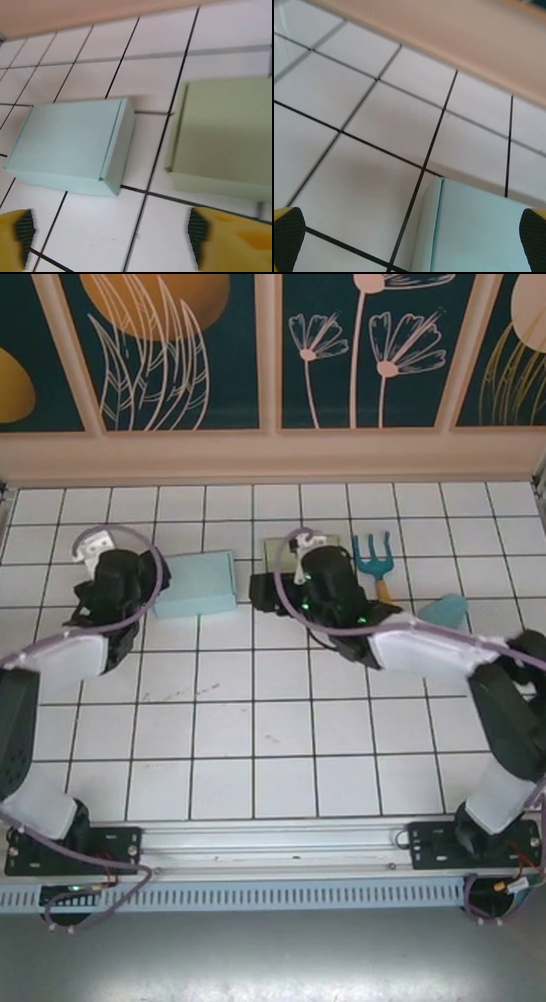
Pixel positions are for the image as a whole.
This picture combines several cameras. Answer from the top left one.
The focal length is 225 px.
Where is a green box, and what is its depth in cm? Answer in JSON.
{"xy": [230, 132], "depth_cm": 19.0}
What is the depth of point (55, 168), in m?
0.251
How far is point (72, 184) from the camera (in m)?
0.253
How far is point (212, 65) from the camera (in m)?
0.280
